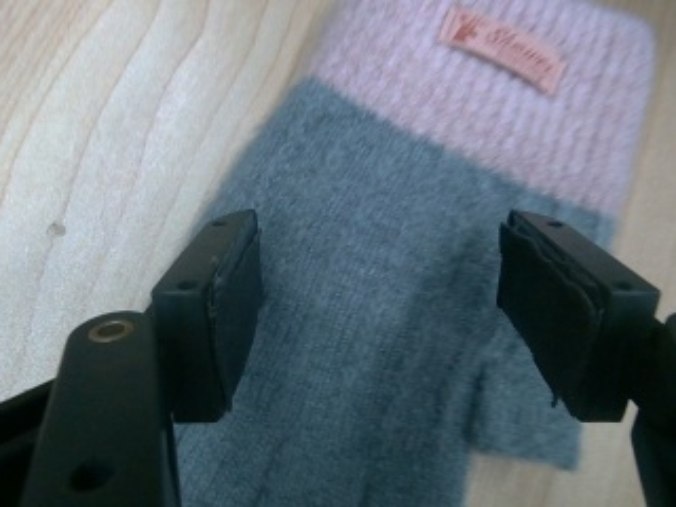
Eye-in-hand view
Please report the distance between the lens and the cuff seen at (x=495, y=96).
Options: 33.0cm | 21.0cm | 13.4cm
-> 13.4cm
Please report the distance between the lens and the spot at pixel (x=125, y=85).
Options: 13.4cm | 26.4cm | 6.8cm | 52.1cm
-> 13.4cm
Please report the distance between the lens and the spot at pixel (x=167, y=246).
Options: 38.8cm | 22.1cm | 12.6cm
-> 12.6cm
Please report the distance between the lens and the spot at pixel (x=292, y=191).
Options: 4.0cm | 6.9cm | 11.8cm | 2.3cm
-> 11.8cm
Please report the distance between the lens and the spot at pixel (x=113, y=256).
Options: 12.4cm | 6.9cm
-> 12.4cm
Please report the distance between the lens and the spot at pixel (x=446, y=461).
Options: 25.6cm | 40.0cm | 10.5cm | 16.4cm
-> 10.5cm
